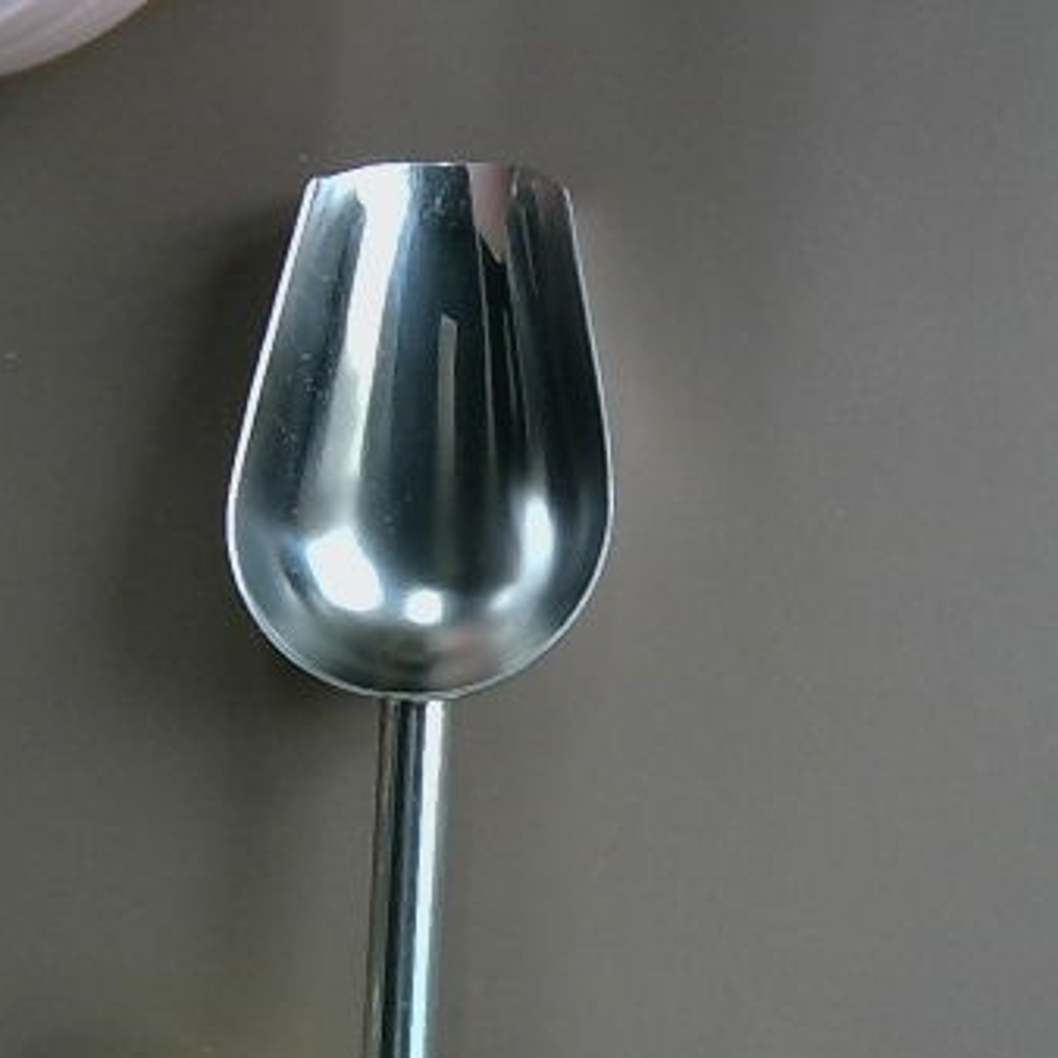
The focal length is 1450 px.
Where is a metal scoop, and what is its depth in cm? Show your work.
Position in the image: (417, 505)
Edge pixels: (236, 575), (547, 648)
Apparent size = √((547 - 236)² + (648 - 575)²) = 319 px
True size ≈ 8.0 cm
Distance = focal length × true size / apparent size = 1450 × 8.0 / 319 = 36.4 cm
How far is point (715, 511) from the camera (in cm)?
39.9
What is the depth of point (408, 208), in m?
0.386
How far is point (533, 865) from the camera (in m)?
0.406
